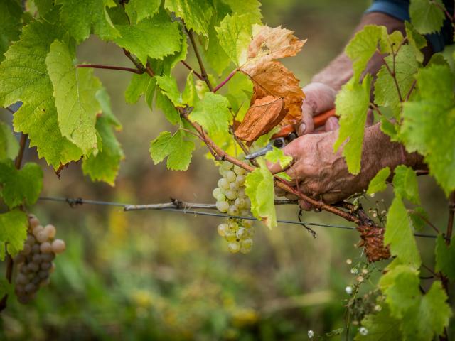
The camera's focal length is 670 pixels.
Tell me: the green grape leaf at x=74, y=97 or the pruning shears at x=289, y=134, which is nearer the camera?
The green grape leaf
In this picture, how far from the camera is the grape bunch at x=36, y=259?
107.5cm
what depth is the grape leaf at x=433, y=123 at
70.2cm
